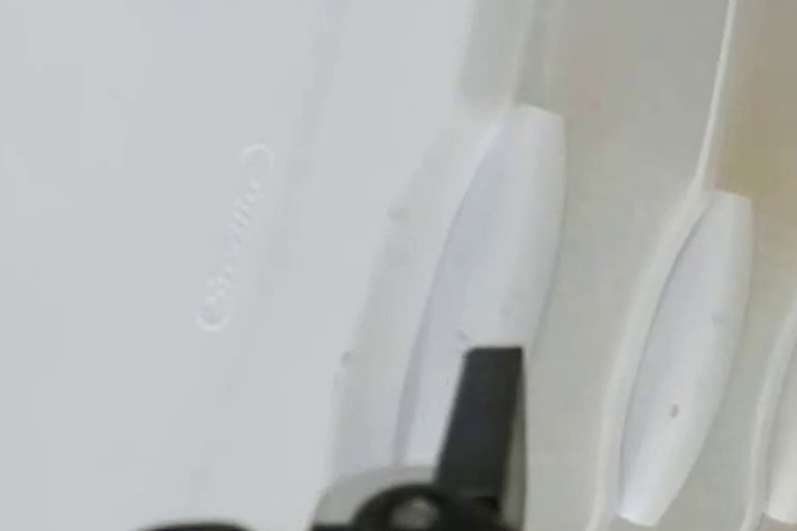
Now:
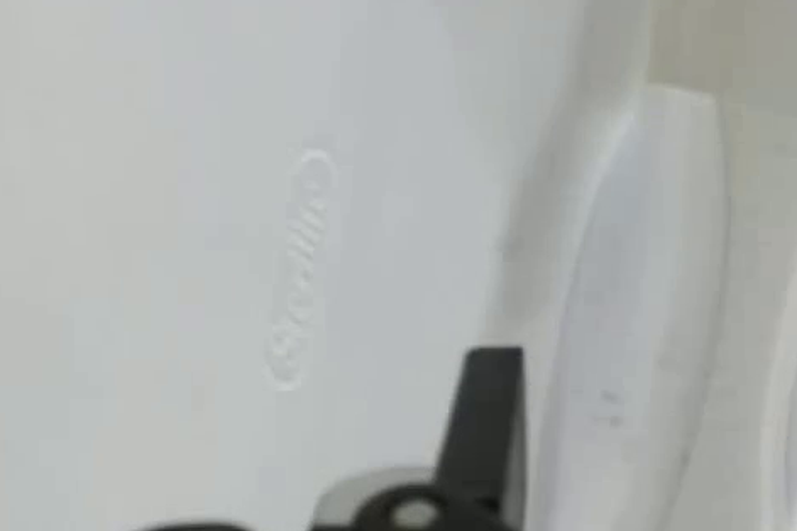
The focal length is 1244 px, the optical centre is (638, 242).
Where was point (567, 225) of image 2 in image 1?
[443, 203]
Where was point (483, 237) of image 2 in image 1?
[377, 206]
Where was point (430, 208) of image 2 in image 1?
[340, 185]
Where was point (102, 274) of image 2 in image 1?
[69, 247]
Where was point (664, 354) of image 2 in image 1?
[506, 305]
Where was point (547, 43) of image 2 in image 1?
[439, 62]
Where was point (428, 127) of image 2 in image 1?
[346, 124]
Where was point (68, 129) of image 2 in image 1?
[57, 130]
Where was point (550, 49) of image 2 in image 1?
[440, 67]
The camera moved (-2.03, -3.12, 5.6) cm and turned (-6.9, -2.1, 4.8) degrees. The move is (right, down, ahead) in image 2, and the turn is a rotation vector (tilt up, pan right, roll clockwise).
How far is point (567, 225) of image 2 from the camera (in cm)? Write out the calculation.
Match in image 1: (443, 203)
Lens distortion: small
With the camera's turn undone = (443, 203) rotated by (6.9, 2.1, -4.8) degrees = (479, 67)
Disparity in y = 67 - 225 = -158 px
Pixels from centre = 67 - 242 = -175 px
Depth = (focal length * move down - pixels from centre * move ahead) / disparity = (1244 * (-3.12) - (-175) * 5.6) / (-158) = (-3881.28 - (-980)) / (-158) = -2901.28 / (-158) = 18.4 cm
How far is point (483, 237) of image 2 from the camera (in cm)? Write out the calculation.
Match in image 1: (377, 206)
Lens distortion: small
With the camera's turn undone = (377, 206) rotated by (6.9, 2.1, -4.8) degrees = (414, 76)
Disparity in y = 76 - 237 = -161 px
Pixels from centre = 76 - 242 = -166 px
Depth = (focal length * move down - pixels from centre * move ahead) / disparity = (1244 * (-3.12) - (-166) * 5.6) / (-161) = (-3881.28 - (-929.6)) / (-161) = -2951.68 / (-161) = 18.3 cm
